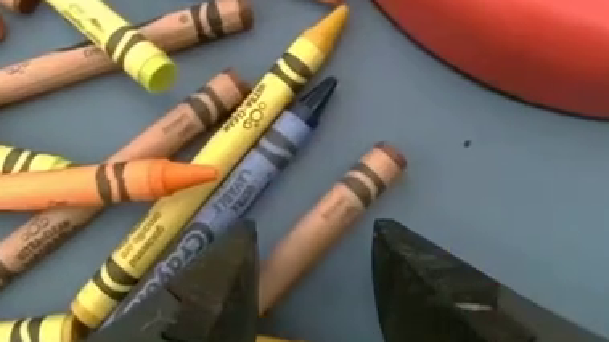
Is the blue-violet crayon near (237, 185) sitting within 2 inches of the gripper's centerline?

Yes.

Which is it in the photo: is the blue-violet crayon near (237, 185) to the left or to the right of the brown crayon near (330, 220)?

left

